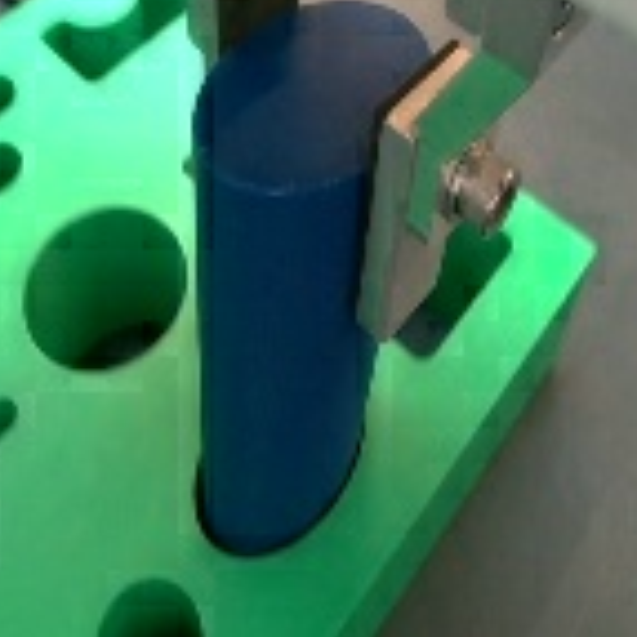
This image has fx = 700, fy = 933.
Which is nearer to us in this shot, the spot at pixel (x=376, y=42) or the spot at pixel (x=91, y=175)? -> the spot at pixel (x=376, y=42)
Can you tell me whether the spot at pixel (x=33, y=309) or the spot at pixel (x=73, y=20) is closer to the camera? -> the spot at pixel (x=33, y=309)
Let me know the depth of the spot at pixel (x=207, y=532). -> 18.8 cm
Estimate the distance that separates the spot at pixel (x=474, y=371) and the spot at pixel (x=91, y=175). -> 13.9 cm
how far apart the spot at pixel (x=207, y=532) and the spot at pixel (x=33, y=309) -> 8.7 cm
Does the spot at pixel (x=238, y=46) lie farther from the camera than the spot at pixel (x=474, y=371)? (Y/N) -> N
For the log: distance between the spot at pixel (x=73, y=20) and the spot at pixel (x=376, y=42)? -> 19.2 cm
